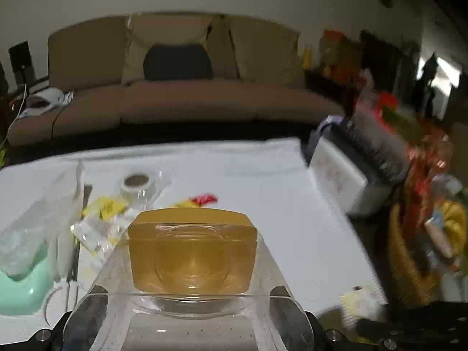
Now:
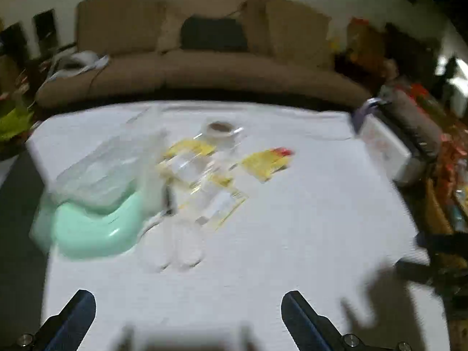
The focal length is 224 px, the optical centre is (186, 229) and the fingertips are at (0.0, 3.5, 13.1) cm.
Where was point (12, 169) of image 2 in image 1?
out of view
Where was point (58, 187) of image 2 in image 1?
out of view
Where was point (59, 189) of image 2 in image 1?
out of view
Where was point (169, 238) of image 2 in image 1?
[66, 303]
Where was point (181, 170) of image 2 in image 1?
[85, 235]
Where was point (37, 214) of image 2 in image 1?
out of view
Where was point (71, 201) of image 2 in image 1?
out of view
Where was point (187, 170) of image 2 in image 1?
[90, 235]
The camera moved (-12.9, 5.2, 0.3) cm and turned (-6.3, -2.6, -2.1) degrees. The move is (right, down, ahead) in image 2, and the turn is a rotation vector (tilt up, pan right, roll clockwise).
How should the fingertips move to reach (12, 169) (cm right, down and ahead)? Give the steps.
In image 1: out of view, so can't triangulate
Depth ≈ 17.6 cm
Right of the camera ≈ -18.2 cm
Down from the camera ≈ -6.3 cm
From the fingertips = (right, down, depth) - fingertips = (-18.2, -6.3, 17.6) - (0.0, 3.5, 13.1) = (-18.2, -9.8, 4.5) cm
Would closing now pinch that exact spot? no
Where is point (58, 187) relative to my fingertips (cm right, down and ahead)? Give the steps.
In image 1: out of view, so can't triangulate
Depth ≈ 25.4 cm
Right of the camera ≈ -16.7 cm
Down from the camera ≈ -5.4 cm
From the fingertips = (right, down, depth) - fingertips = (-16.7, -5.4, 25.4) - (0.0, 3.5, 13.1) = (-16.7, -8.9, 12.3) cm
Would closing now pinch that exact spot? no
